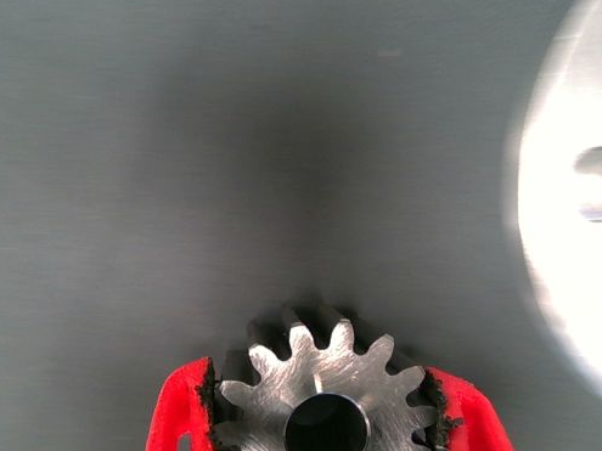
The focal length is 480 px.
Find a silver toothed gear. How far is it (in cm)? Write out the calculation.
Location: (325, 429)
Edge pixels: (225, 422), (411, 438)
Apparent span = sqrt((411 - 225)**2 + (438 - 422)**2) = 187 px
True span ~ 3.4 cm
Depth = focal length * true span / apparent span = 480 * 3.4 / 187 = 8.7 cm
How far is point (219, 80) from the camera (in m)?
0.10
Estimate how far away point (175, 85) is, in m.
0.10
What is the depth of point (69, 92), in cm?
10.3
